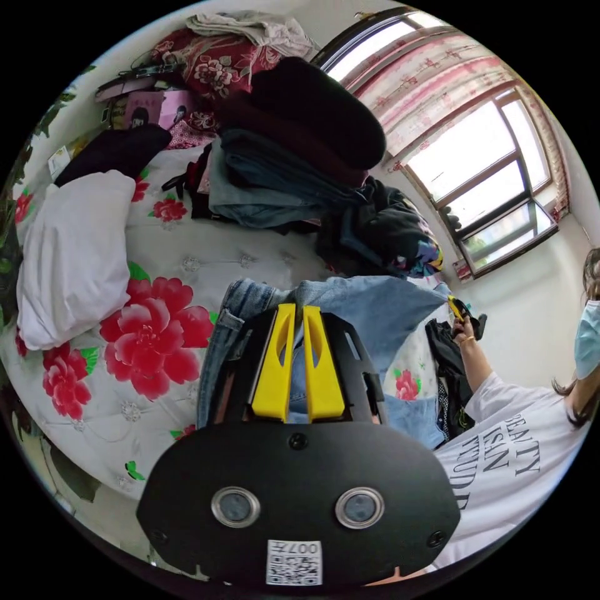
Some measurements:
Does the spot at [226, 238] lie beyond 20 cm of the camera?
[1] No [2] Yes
2
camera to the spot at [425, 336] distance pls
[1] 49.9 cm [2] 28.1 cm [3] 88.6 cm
3
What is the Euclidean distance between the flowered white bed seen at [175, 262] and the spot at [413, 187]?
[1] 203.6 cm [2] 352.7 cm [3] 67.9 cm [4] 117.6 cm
1
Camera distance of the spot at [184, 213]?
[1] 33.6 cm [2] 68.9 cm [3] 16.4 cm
1
